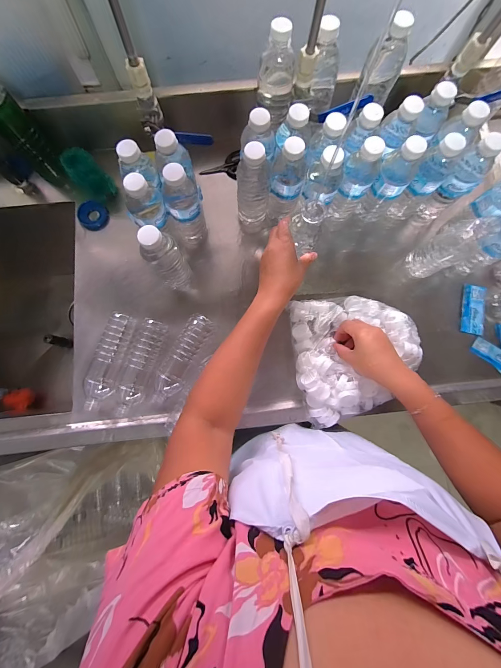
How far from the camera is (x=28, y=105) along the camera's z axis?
1.623 feet

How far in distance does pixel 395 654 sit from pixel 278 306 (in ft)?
1.094

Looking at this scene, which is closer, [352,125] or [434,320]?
[352,125]

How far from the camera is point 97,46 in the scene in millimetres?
480

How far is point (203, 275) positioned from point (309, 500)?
0.469m

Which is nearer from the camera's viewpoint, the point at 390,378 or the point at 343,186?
the point at 390,378

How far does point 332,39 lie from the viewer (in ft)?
1.329

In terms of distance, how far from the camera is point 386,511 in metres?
0.247

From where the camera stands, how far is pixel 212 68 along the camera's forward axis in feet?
1.774

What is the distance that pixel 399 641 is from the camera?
0.168m

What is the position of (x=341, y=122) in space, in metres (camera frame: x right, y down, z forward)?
(0.135, -0.318, 0.410)

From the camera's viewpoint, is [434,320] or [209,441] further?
[434,320]

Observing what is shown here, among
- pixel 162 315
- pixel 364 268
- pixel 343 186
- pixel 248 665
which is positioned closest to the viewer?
pixel 248 665

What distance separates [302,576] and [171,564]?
0.091 m

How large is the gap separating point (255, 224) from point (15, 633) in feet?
3.255

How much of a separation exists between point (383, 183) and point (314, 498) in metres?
0.478

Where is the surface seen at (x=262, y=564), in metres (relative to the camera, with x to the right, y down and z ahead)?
(0.008, 0.160, 0.200)

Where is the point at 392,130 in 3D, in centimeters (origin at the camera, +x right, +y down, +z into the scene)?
(23.2, -33.5, 45.1)

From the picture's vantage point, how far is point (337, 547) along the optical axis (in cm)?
21.4

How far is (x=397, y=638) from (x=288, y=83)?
0.646 meters

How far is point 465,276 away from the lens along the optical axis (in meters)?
0.556

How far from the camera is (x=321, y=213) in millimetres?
386

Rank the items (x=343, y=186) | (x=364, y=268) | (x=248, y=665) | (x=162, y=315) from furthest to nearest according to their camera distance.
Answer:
(x=364, y=268) → (x=162, y=315) → (x=343, y=186) → (x=248, y=665)
